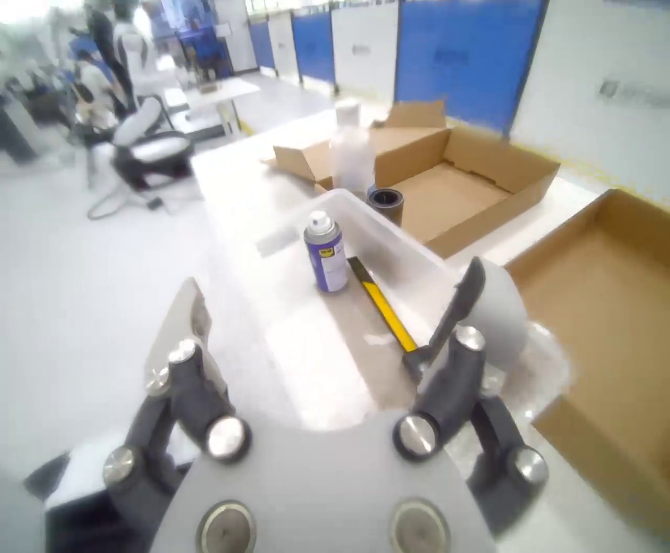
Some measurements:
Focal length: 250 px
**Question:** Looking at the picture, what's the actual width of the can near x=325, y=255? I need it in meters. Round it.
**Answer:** ~0.04 m

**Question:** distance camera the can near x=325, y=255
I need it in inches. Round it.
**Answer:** ~11 in

